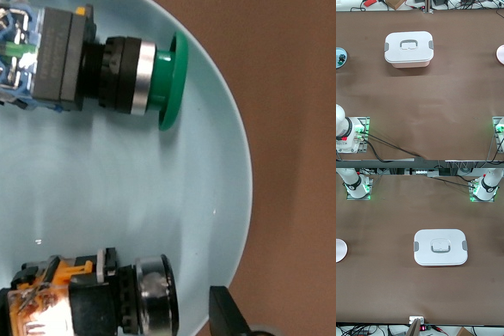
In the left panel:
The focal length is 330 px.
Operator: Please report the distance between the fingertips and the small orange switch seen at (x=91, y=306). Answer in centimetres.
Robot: Around 4 centimetres
